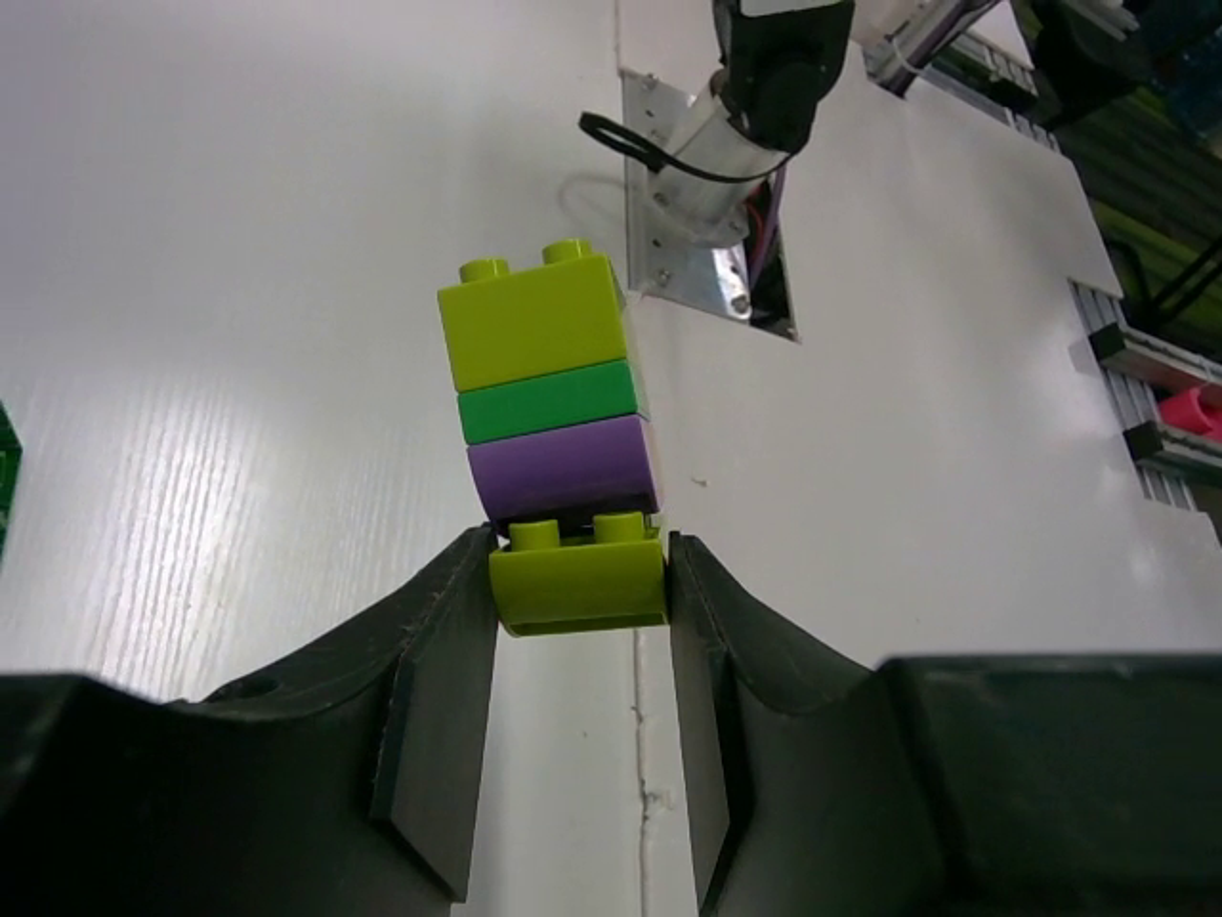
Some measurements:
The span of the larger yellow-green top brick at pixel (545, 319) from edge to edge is two centimetres.
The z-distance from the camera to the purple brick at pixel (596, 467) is thirteen centimetres.
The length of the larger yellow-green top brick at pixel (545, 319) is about three centimetres.
